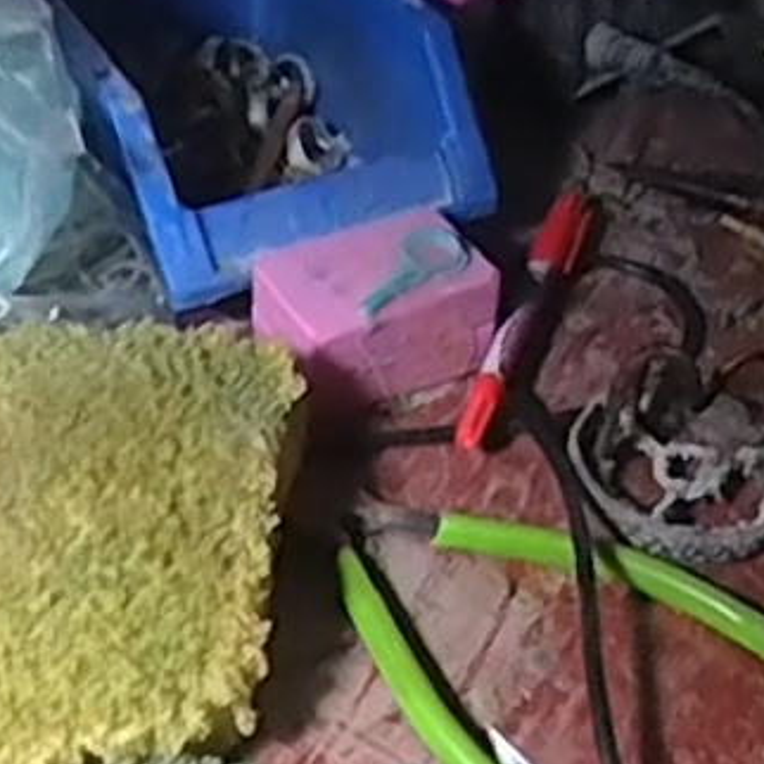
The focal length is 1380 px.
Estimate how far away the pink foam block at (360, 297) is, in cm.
44.3
